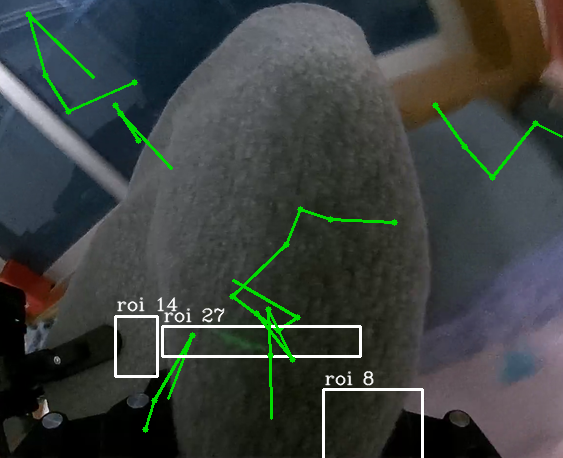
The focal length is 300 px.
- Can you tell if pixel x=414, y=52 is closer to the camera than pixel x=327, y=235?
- Nope
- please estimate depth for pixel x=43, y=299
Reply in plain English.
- Somewhere near 72.0cm.
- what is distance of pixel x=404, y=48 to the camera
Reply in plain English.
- It's 37.7cm away.
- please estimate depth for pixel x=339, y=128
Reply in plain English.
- I'd estimate 7.9cm.
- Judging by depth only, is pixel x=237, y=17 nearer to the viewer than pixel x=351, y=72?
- Nope
